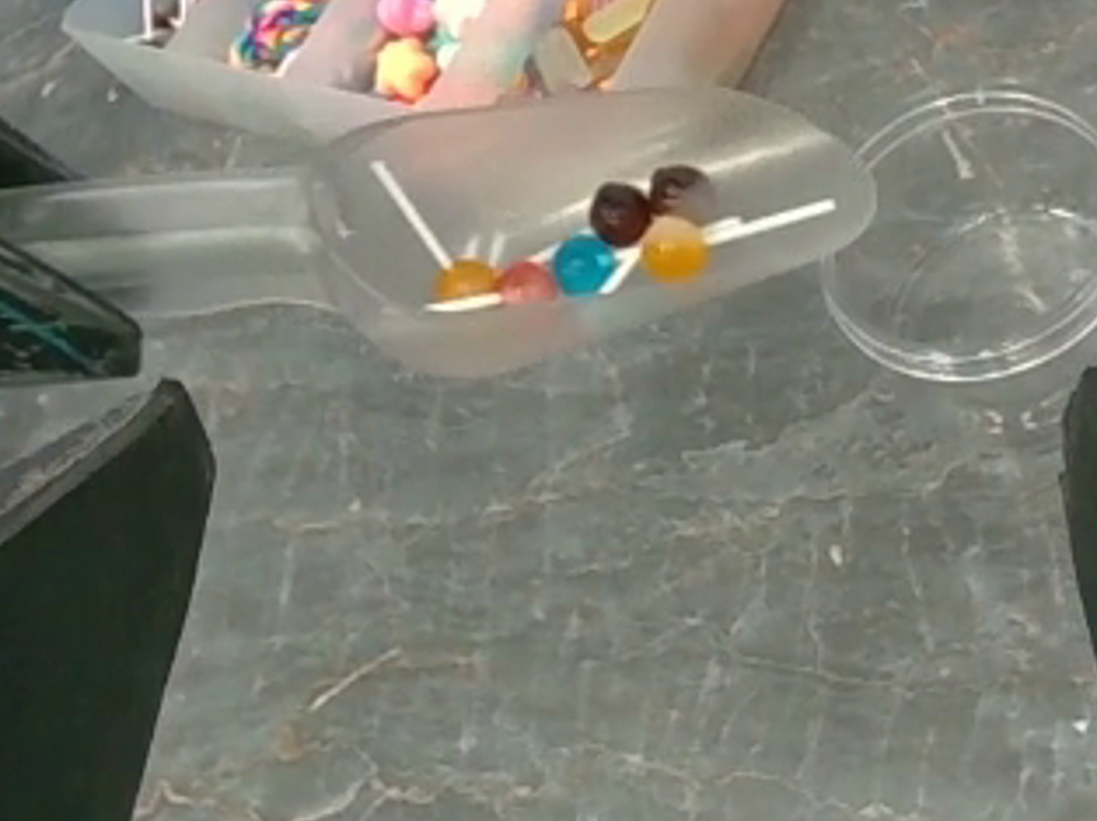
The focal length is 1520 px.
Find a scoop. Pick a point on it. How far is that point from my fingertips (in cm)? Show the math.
Where the fingertips would meet: pixel (630, 417), depth ≈ 15.0 cm
Scoop: pixel (330, 232), depth ≈ 30.1 cm
Forward = object depth − fingertip depth = 30.1 − 15.0 = 15.1 cm
Right of the fingertips ≈ -6.1 cm
Down from the fingertips ≈ -2.0 cm
Total distance = √(forward² + right² + down²) = √(15.1² + (-6.1)² + (-2.0)²) = 16.4 cm
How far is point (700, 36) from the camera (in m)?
0.497
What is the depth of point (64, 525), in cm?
11.2
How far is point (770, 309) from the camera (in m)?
0.467
